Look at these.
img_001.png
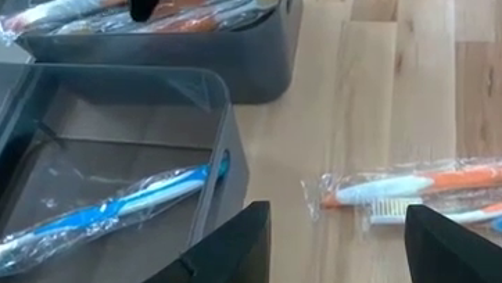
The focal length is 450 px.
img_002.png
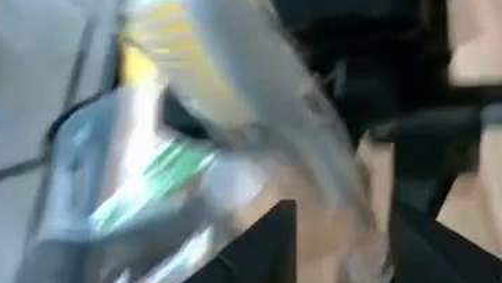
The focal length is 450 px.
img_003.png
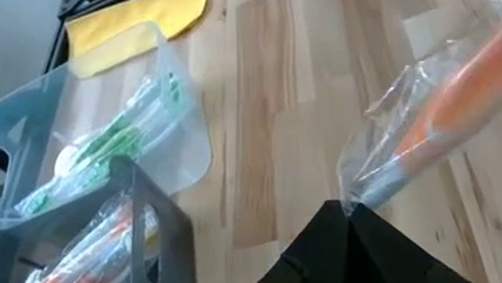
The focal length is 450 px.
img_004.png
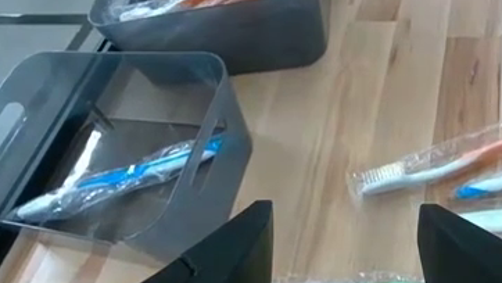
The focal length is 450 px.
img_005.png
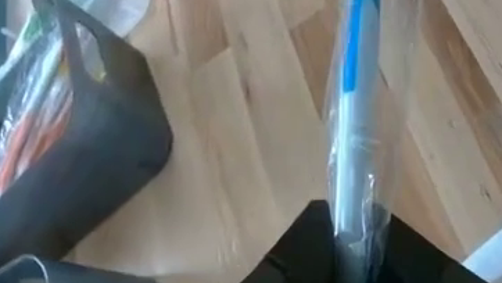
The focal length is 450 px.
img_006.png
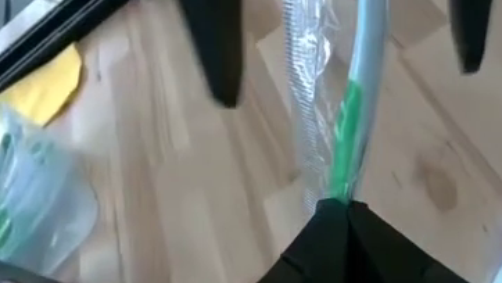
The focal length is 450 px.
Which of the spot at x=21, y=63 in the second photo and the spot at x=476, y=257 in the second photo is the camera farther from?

The spot at x=21, y=63 in the second photo.

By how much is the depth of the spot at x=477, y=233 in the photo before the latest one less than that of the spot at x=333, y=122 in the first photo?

128 mm.

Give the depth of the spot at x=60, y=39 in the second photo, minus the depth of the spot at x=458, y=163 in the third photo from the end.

2554 mm.

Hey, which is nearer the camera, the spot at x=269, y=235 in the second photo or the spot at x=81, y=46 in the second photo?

The spot at x=269, y=235 in the second photo.

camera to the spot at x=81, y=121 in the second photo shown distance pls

Approx. 560 mm.

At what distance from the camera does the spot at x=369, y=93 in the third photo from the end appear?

Approx. 353 mm.

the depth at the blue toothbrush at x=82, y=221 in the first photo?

Approx. 299 mm.

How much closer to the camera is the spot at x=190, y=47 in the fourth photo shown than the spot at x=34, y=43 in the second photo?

2600 mm.

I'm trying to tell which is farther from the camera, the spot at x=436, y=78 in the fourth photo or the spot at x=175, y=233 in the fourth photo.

The spot at x=436, y=78 in the fourth photo.

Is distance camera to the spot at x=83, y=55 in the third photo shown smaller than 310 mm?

No.

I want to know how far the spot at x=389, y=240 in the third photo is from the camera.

Approx. 81 mm.

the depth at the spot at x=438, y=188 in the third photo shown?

Approx. 293 mm.

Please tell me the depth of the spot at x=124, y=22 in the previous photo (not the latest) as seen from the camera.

Approx. 407 mm.

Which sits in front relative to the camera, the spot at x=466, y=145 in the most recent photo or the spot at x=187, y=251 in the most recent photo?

The spot at x=466, y=145 in the most recent photo.

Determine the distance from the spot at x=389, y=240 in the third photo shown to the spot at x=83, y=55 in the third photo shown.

Approx. 580 mm.

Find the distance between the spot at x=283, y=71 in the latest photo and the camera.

Approx. 371 mm.

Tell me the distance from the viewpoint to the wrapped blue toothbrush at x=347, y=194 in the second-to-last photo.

Approx. 86 mm.

